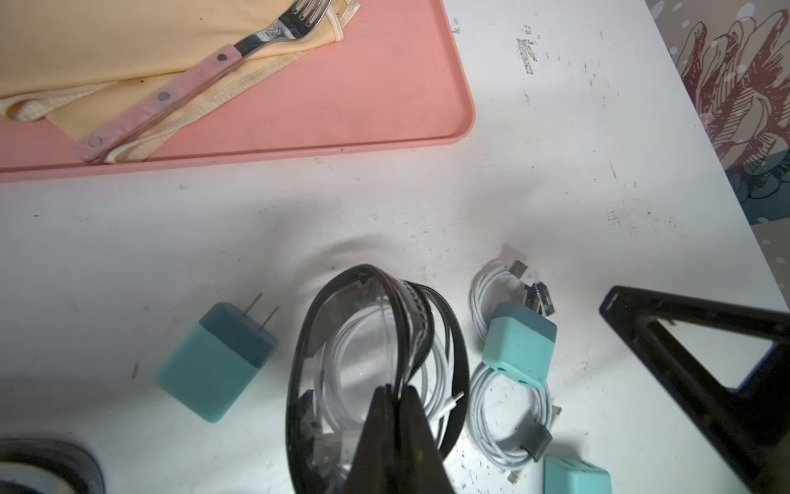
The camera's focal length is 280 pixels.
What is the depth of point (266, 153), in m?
0.199
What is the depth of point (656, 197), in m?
0.329
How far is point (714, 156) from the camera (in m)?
0.386
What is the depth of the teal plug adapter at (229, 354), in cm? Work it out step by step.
Actual size ≈ 3.9 cm
Endpoints: (195, 327), (255, 375)
Size in pixels = √((255 − 195)² + (375 − 327)²) = 77 px
Distance from the camera = focal length × actual size ÷ size in pixels = 280 × 3.9 ÷ 77 = 14.2 cm
